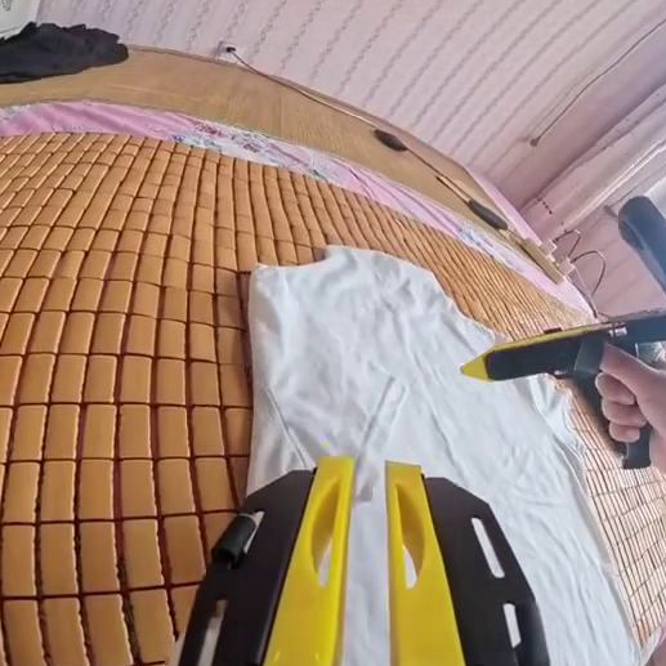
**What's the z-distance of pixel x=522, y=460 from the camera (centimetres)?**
That's 40.5 cm.

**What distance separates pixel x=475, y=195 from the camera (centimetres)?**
Looks like 146.9 cm.

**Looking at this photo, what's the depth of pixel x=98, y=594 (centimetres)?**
14.2 cm from the camera.

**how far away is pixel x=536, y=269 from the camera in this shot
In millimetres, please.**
1218 mm from the camera.

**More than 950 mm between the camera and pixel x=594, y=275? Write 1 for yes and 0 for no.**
1

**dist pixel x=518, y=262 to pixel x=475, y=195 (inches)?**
Just about 19.8 in.

